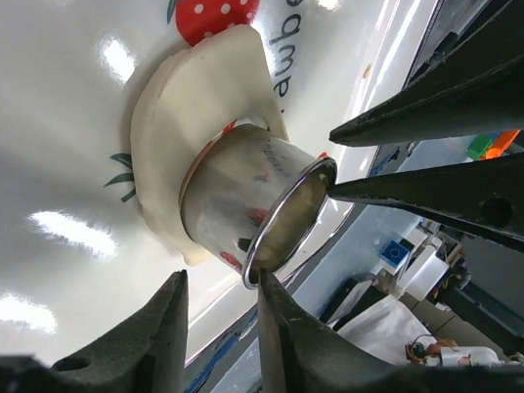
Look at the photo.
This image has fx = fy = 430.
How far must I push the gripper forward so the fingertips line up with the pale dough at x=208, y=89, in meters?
0.036 m from the fingertips.
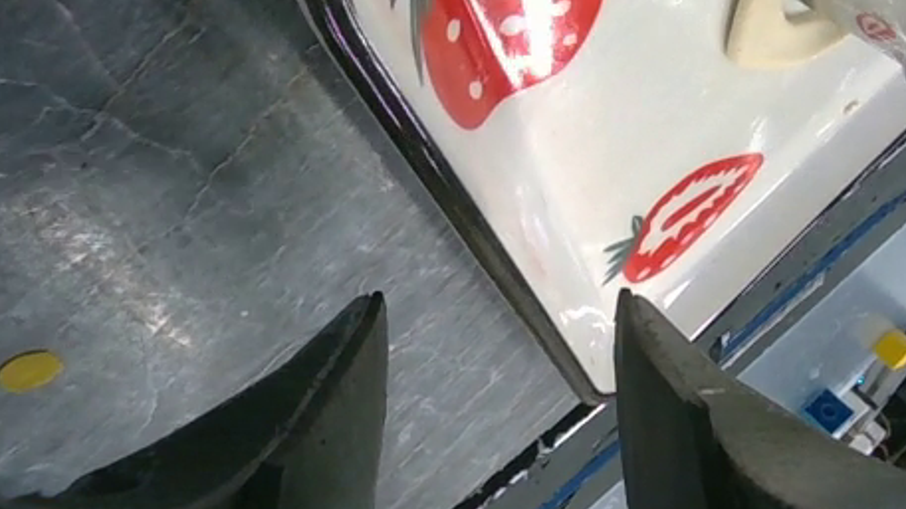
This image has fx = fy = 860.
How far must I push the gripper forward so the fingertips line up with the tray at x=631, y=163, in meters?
0.065 m from the fingertips.
